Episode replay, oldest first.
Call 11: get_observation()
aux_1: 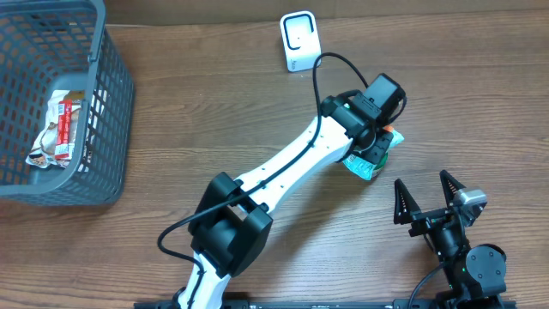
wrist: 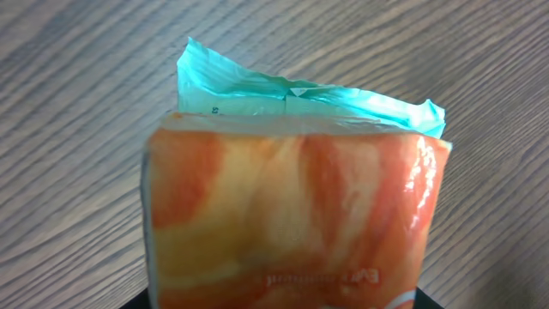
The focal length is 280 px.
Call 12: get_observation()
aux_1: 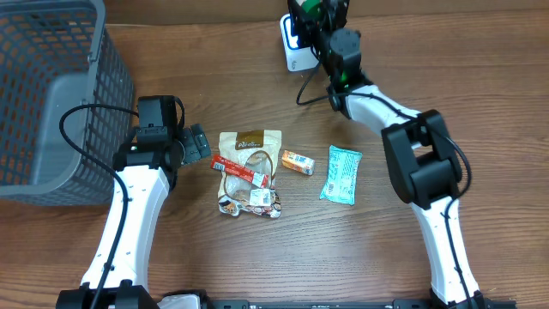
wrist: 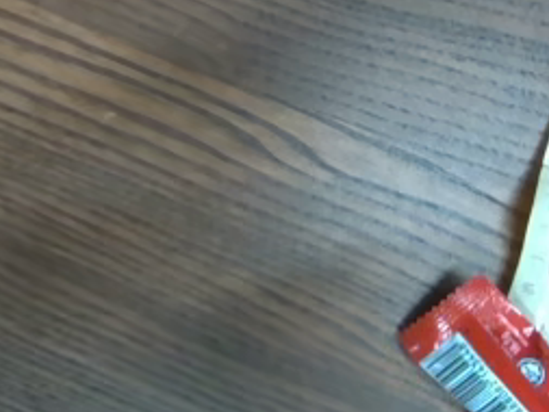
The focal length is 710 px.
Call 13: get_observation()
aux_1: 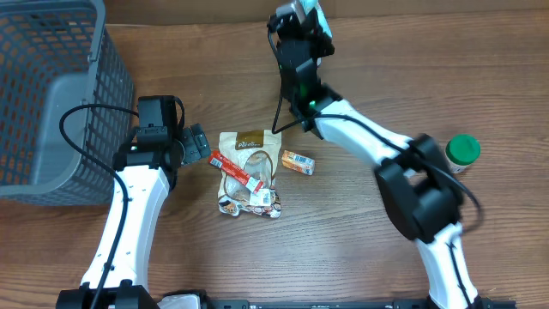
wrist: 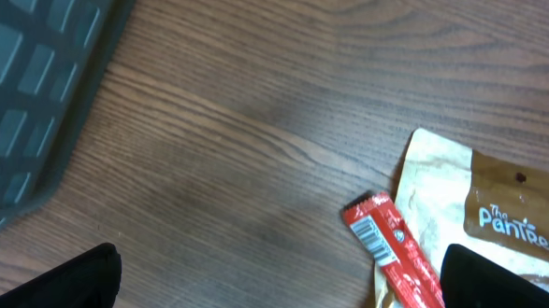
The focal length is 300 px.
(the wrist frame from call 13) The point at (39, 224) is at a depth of 9.0 inches.
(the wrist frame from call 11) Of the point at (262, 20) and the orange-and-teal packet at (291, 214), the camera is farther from the point at (262, 20).
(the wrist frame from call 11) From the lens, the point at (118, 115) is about 7.0 inches away.
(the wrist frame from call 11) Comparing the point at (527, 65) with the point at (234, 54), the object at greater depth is the point at (527, 65).
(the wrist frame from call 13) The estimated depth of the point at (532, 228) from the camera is 7.6 inches.
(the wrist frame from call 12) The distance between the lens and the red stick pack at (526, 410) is 8.2 inches.
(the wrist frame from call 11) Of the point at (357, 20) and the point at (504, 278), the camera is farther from the point at (504, 278).
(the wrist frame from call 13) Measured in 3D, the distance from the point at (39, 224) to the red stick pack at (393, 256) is 10.1 inches.
